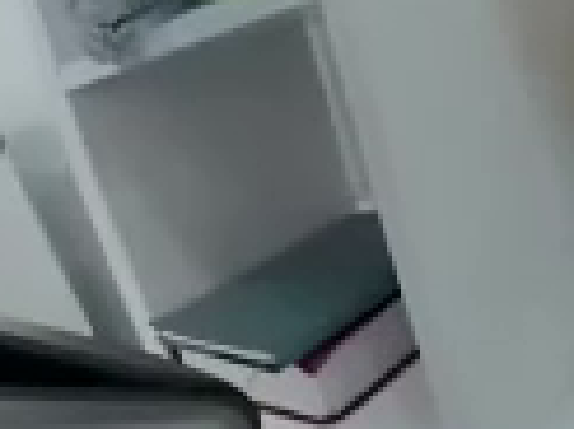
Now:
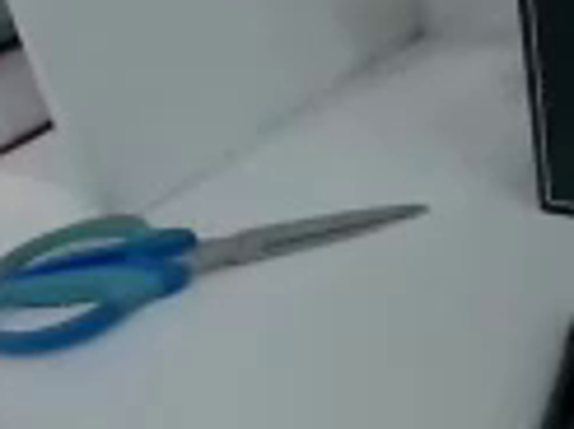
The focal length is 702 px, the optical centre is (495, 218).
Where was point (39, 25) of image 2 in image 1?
[428, 334]
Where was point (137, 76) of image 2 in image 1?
[495, 373]
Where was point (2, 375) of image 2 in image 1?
out of view
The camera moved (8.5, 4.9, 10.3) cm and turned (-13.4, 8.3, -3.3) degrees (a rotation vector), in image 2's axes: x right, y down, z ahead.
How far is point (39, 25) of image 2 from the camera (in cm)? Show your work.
In image 1: (428, 334)
Lens distortion: too large to triangulate
Estimated depth ≈ 21.7 cm
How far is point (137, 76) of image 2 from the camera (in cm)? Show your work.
In image 1: (495, 373)
Lens distortion: too large to triangulate
Estimated depth ≈ 25.4 cm
